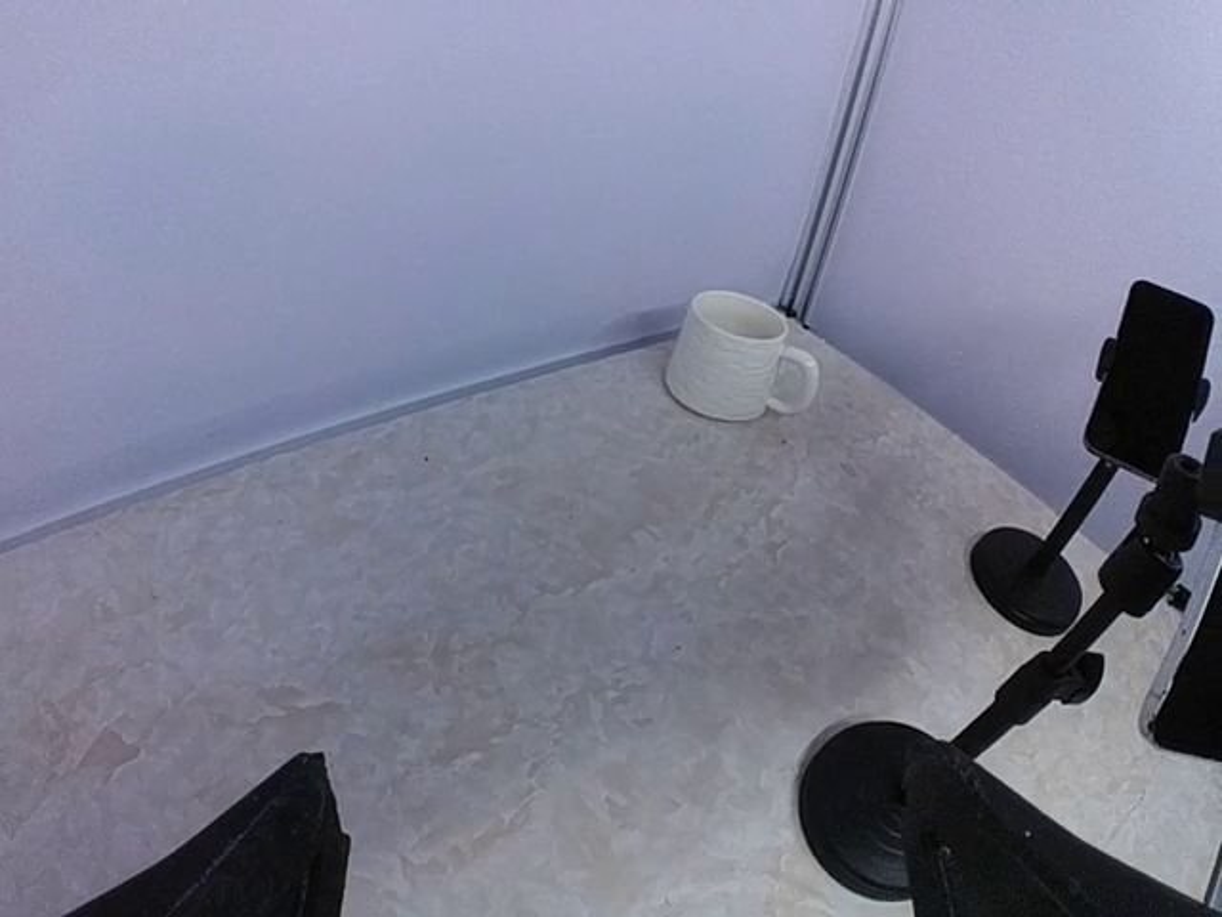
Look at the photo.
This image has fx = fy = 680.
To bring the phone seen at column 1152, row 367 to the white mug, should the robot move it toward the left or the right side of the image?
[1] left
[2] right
[1] left
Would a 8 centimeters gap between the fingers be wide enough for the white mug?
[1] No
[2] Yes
[1] No
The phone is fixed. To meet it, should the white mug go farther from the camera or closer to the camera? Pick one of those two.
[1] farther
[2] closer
[2] closer
